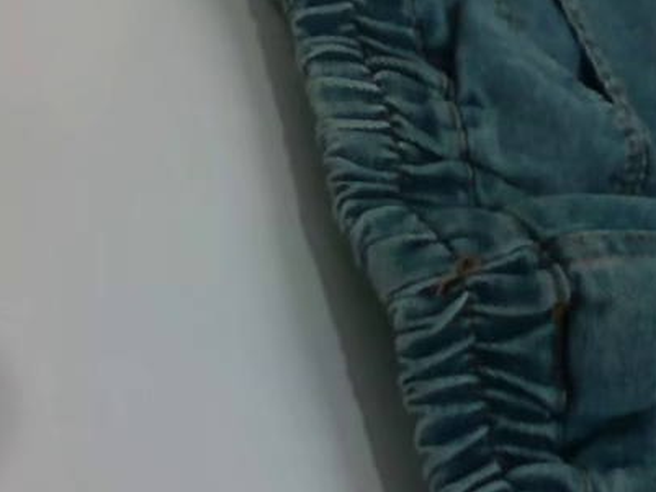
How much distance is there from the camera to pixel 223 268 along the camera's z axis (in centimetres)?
21.8

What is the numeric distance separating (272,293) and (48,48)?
7.2 centimetres

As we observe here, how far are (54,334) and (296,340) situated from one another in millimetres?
55

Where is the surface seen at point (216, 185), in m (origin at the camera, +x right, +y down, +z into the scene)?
(-0.025, -0.014, 0.228)

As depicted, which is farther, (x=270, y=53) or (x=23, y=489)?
(x=270, y=53)

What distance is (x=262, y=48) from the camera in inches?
10.15

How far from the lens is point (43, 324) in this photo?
0.614 feet

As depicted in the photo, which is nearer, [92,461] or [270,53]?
[92,461]

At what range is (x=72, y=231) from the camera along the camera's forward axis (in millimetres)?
200

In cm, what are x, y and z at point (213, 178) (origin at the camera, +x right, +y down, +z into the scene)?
(-2.6, -1.5, 22.9)

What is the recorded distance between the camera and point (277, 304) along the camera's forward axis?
0.729 ft

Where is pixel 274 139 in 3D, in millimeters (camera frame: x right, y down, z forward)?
(-13, -26, 245)

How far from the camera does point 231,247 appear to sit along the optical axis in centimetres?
22.2

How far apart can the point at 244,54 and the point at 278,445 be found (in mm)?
102

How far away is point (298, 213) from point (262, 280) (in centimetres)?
2.3

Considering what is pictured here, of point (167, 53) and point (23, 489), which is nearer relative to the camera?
point (23, 489)

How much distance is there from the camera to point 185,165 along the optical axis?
0.740 ft

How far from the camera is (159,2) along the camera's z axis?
24.5 cm

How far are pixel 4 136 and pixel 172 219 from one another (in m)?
0.04

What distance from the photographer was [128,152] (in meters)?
0.22

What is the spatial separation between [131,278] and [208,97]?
0.06 m
